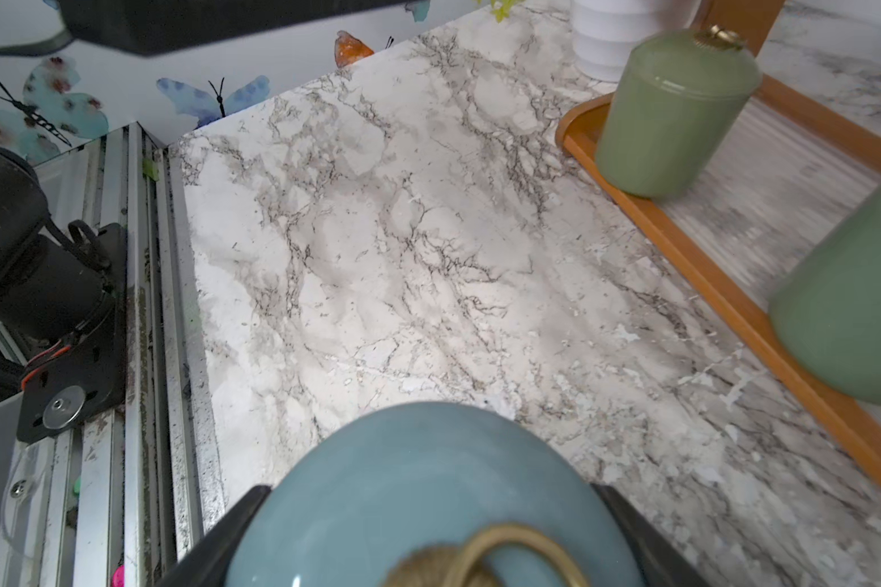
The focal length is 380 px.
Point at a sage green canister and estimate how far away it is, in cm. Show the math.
Pixel: (692, 76)
Edges: (623, 74), (721, 141)
Size in pixels = sqrt((721 - 623)**2 + (141 - 74)**2) = 119 px
Actual size ~ 7.1 cm
Depth = focal length * actual size / size in pixels = 380 * 7.1 / 119 = 22.7 cm
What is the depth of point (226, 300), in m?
0.321
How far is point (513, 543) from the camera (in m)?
0.058
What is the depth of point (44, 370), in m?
0.292
